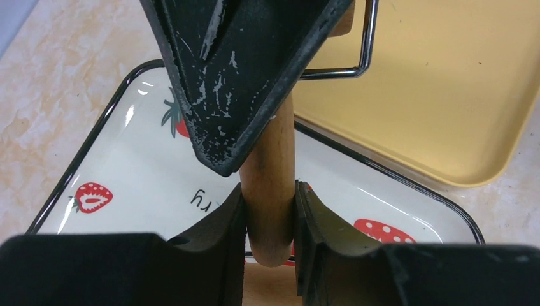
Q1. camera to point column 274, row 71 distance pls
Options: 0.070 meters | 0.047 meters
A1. 0.070 meters

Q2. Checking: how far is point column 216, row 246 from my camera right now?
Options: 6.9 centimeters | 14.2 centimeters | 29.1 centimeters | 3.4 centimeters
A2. 6.9 centimeters

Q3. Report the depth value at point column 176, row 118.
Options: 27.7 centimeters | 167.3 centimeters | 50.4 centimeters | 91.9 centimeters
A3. 27.7 centimeters

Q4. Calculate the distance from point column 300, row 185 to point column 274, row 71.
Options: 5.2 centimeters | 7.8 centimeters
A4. 7.8 centimeters

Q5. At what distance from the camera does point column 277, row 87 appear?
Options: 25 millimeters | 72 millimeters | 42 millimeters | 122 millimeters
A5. 72 millimeters

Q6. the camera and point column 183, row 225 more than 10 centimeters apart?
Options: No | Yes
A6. Yes

